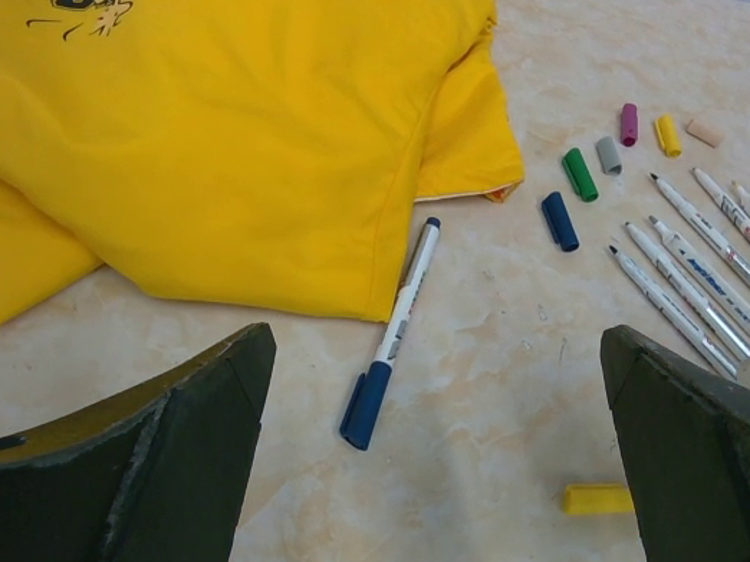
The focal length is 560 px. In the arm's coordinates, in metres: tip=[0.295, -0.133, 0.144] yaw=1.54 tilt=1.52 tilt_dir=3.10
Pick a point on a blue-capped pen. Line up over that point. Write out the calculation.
Blue-capped pen: pixel (359, 421)
Spot straight below the gripper: (359, 479)
Error right in the picture ~ -0.004 m
Error up in the picture ~ 0.022 m
Picture right, in the arm's axes = (cos(yaw), sin(yaw)) = (cos(1.54), sin(1.54)) = (0.031, 1.000)
Picture up, in the arm's axes = (-sin(yaw), cos(yaw)) = (-1.000, 0.031)
Move = error right * picture right + error up * picture up = -0.004 * (0.031, 1.000) + 0.022 * (-1.000, 0.031) = (-0.022, -0.003) m
Target = tip + move = (0.295, -0.133) + (-0.022, -0.003) = (0.273, -0.136) m
Distance to move = sqrt((-0.022)**2 + (-0.003)**2) = 0.022 m
Lined up already (within 0.02 m)? 0.022 >= 0.02, so no
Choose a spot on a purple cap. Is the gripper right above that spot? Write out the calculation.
Purple cap: pixel (631, 117)
Spot straight below the gripper: (359, 479)
Error right in the picture ~ 0.190 m
Error up in the picture ~ 0.296 m
Picture right, in the arm's axes = (cos(yaw), sin(yaw)) = (cos(1.54), sin(1.54)) = (0.031, 1.000)
Picture up, in the arm's axes = (-sin(yaw), cos(yaw)) = (-1.000, 0.031)
Move = error right * picture right + error up * picture up = 0.190 * (0.031, 1.000) + 0.296 * (-1.000, 0.031) = (-0.290, 0.199) m
Target = tip + move = (0.295, -0.133) + (-0.290, 0.199) = (0.005, 0.066) m
Distance to move = sqrt((-0.290)**2 + 0.199**2) = 0.352 m
Lined up (within 0.02 m)? 0.352 >= 0.02, so no
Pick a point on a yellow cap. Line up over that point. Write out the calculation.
Yellow cap: pixel (598, 498)
Spot straight below the gripper: (359, 479)
Error right in the picture ~ 0.115 m
Error up in the picture ~ 0.000 m
Picture right, in the arm's axes = (cos(yaw), sin(yaw)) = (cos(1.54), sin(1.54)) = (0.031, 1.000)
Picture up, in the arm's axes = (-sin(yaw), cos(yaw)) = (-1.000, 0.031)
Move = error right * picture right + error up * picture up = 0.115 * (0.031, 1.000) + 0.000 * (-1.000, 0.031) = (0.004, 0.115) m
Target = tip + move = (0.295, -0.133) + (0.004, 0.115) = (0.299, -0.018) m
Distance to move = sqrt(0.004**2 + 0.115**2) = 0.115 m
Lined up already (within 0.02 m)? 0.115 >= 0.02, so no
